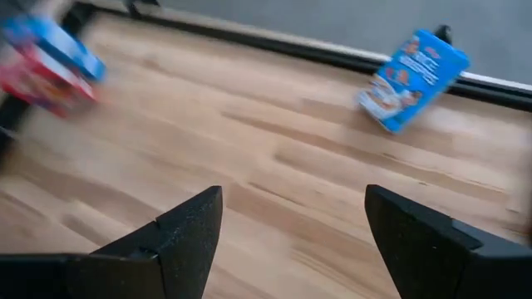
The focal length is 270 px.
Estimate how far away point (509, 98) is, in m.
0.369
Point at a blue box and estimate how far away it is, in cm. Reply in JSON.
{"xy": [27, 29], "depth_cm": 43.8}
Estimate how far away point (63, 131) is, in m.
0.518
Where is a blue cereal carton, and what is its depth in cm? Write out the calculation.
Position in the image: (427, 63)
Endpoints: (391, 59), (433, 99)
Size in the image = √((433 - 391)² + (99 - 59)²) = 58 px
Real size ≈ 7.7 cm
Depth = focal length · real size / size in the image = 270 · 7.7 / 58 = 35.8 cm
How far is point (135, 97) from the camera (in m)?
0.513
